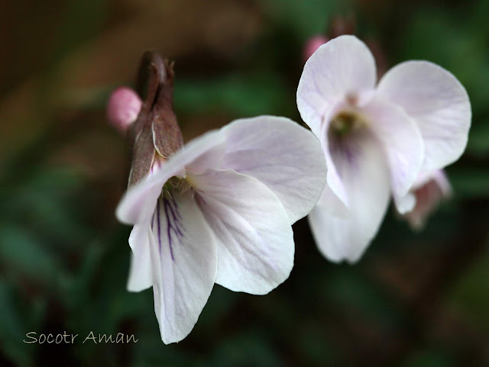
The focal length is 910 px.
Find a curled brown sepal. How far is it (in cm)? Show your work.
Pixel: (153, 118)
Opposite edges: (141, 179), (160, 56)
Apparent size = sqrt((160 - 141)^2 + (179 - 56)^2) = 124 px
True size: about 1.2 cm
Depth = focal length * true size / apparent size = 910 * 1.2 / 124 = 8.8 cm
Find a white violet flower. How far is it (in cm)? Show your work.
Pixel: (218, 210)
Opposite edges: (156, 313), (289, 121)
Apparent size = sqrt((289 - 156)^2 + (313 - 121)^2) = 234 px
True size: about 2.2 cm
Depth = focal length * true size / apparent size = 910 * 2.2 / 234 = 8.6 cm
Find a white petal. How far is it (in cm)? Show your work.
Pixel: (181, 265)
Opposite edges: (178, 340), (182, 195)
Apparent size = sqrt((182 - 178)^2 + (340 - 195)^2) = 145 px
True size: about 1.4 cm
Depth = focal length * true size / apparent size = 910 * 1.4 / 145 = 8.8 cm
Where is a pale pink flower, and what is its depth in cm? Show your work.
Pixel: (375, 136)
Opposite edges: (340, 260), (395, 66)
Apparent size = sqrt((395 - 340)^2 + (260 - 66)^2) = 202 px
True size: about 2.1 cm
Depth = focal length * true size / apparent size = 910 * 2.1 / 202 = 9.5 cm
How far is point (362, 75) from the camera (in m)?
0.093
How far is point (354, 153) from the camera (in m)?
0.100
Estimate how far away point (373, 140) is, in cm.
10.0
